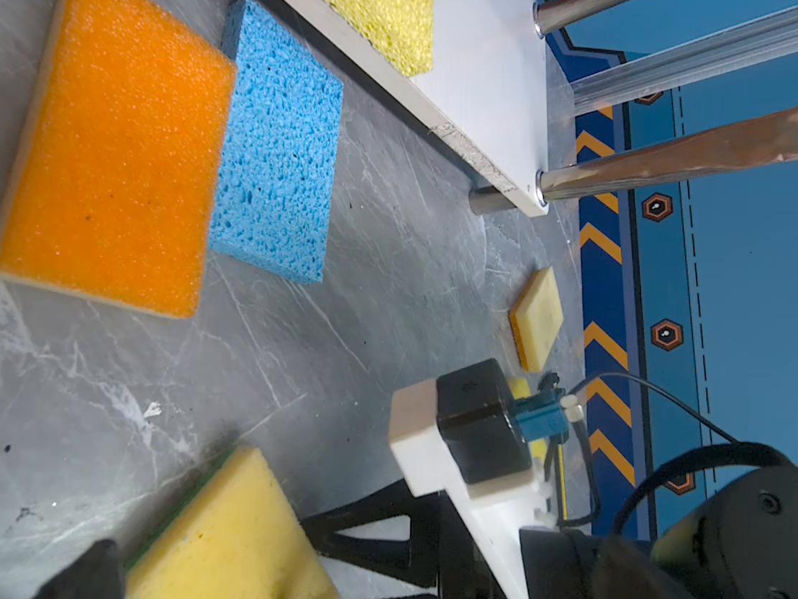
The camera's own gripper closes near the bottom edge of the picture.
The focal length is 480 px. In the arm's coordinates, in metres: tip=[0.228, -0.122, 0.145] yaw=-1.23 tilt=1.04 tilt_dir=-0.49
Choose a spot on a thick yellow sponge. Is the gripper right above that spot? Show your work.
Thick yellow sponge: pixel (232, 566)
Going straight down, the gripper lands at: (62, 480)
Error right in the image ≈ 0.061 m
Error up in the image ≈ -0.040 m
Image right, in the arm's axes = (cos(yaw), sin(yaw)) = (cos(-1.23), sin(-1.23)) = (0.334, -0.942)
Image up, in the arm's axes = (-sin(yaw), cos(yaw)) = (0.942, 0.334)
Move = error right * image right + error up * image up = 0.061 * (0.334, -0.942) + (-0.040) * (0.942, 0.334) = (-0.017, -0.071) m
Goal = tip + move = (0.228, -0.122) + (-0.017, -0.071) = (0.211, -0.193) m
Length of the move = sqrt((-0.017)^2 + (-0.071)^2) = 0.073 m
Lined up (within 0.02 m)? 0.073 >= 0.02, so no
